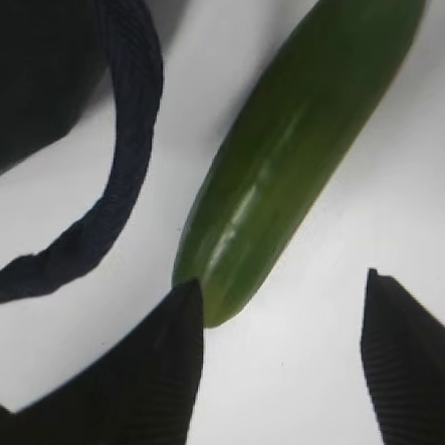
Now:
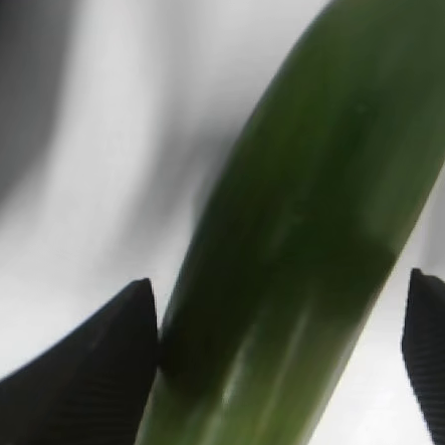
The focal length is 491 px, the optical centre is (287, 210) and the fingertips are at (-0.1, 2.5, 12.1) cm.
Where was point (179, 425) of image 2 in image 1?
[223, 198]
